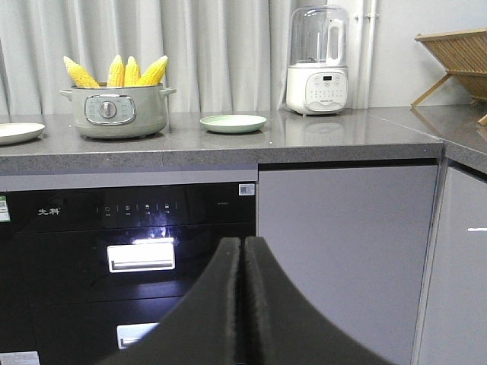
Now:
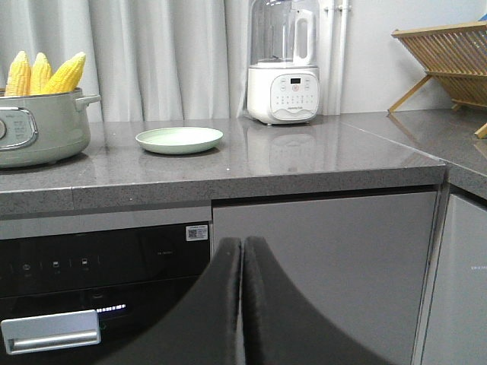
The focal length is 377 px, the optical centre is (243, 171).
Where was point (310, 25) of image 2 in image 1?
[340, 32]
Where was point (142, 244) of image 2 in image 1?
[207, 195]
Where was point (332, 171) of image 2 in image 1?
[351, 145]
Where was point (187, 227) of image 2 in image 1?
[240, 185]
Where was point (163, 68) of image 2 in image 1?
[218, 68]
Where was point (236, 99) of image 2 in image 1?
[276, 95]
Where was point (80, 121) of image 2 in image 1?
[162, 107]
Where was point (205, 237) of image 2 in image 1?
[253, 193]
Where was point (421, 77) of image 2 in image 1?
[442, 76]
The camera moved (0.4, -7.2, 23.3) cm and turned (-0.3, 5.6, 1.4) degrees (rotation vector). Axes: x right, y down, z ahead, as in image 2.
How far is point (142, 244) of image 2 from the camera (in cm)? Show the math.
Match in image 1: (207, 195)
Lens distortion: small
Without the rotation = (207, 195) rotated by (0.3, -5.6, -1.4) degrees = (170, 195)
Shift in y = 195 − 244 = -49 px
Pixels from centre = 195 − 171 = 24 px
Depth = (focal length × move down − pixels from centre × move ahead) / shift = (377 × (-7.2) − 24 × 23.3) / (-49) = (-2714.4 − 559.2) / (-49) = -3273.6 / (-49) = 66.8 cm
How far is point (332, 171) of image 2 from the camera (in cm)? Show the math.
Match in image 1: (351, 145)
Lens distortion: small
Without the rotation = (351, 145) rotated by (0.3, -5.6, -1.4) degrees = (311, 141)
Shift in y = 141 − 171 = -30 px
Pixels from centre = 141 − 171 = -30 px
Depth = (focal length × move down − pixels from centre × move ahead) / shift = (377 × (-7.2) − (-30) × 23.3) / (-30) = (-2714.4 − (-699)) / (-30) = -2015.4 / (-30) = 67.2 cm
